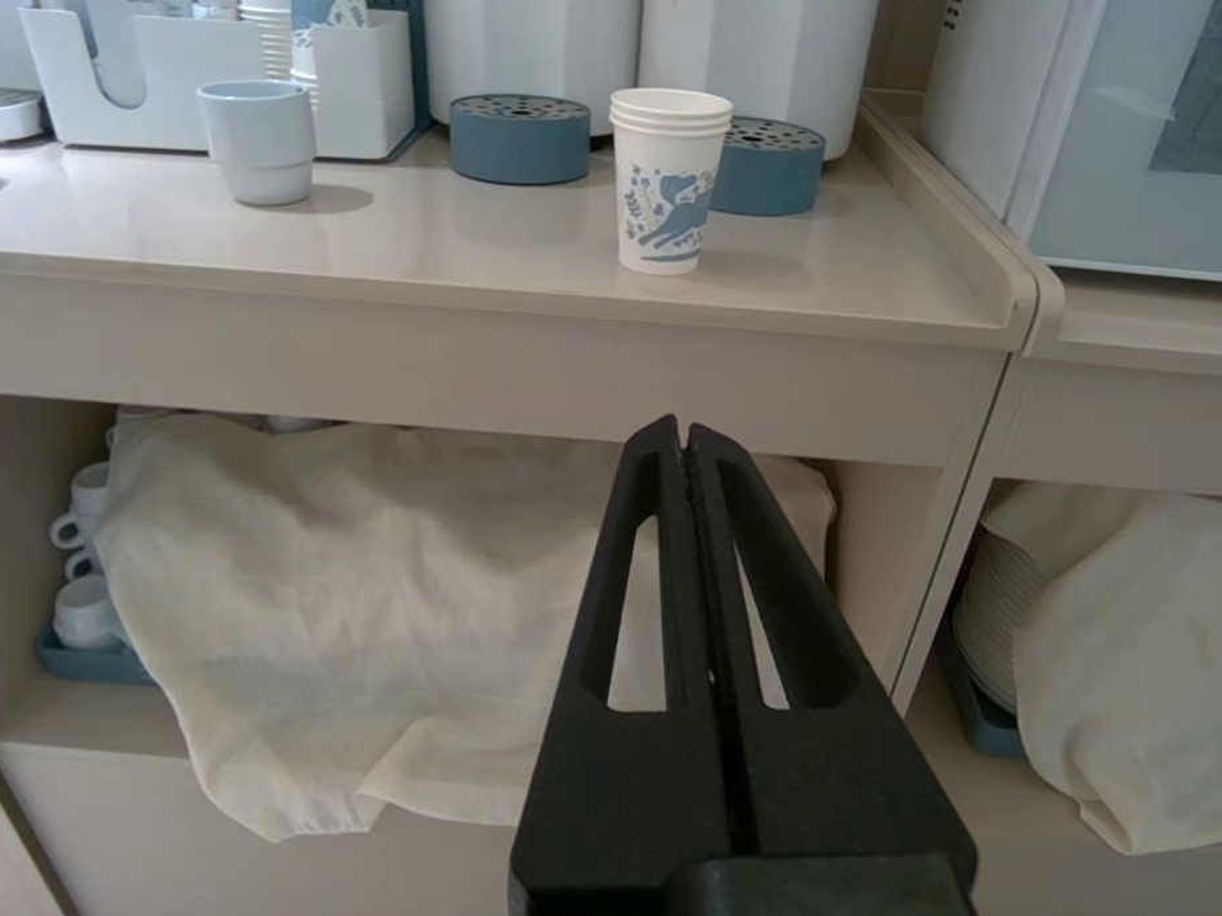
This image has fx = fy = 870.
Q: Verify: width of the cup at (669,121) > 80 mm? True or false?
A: False
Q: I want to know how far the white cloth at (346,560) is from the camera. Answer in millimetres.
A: About 800 mm
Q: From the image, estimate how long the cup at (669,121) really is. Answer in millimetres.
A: About 114 mm
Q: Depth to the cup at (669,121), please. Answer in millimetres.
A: About 491 mm
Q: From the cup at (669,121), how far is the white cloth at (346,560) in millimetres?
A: About 500 mm
